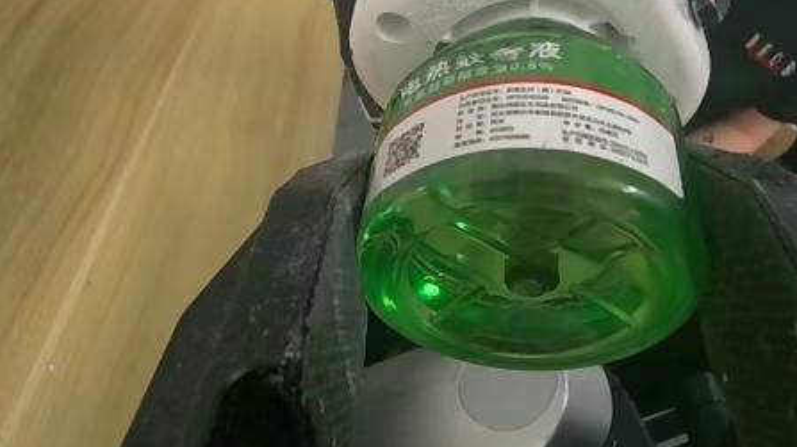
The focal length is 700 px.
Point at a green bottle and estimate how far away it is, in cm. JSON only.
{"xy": [530, 235], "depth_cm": 8.1}
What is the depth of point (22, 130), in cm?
31.5
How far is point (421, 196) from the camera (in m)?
0.078
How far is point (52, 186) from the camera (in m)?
0.305
